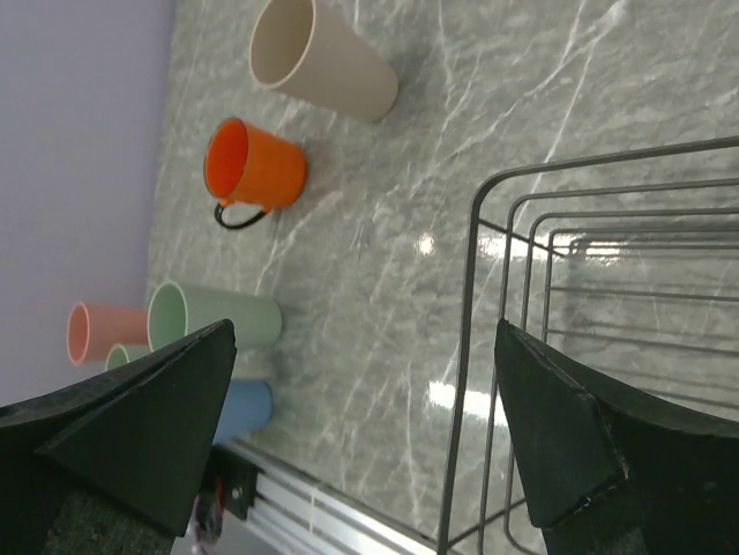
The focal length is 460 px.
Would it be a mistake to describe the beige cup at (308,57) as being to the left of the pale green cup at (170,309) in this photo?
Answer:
Yes
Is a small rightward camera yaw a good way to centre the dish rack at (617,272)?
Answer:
Yes
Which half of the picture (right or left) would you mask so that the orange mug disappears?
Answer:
Left
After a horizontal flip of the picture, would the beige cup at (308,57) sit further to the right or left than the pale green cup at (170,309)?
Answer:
Left
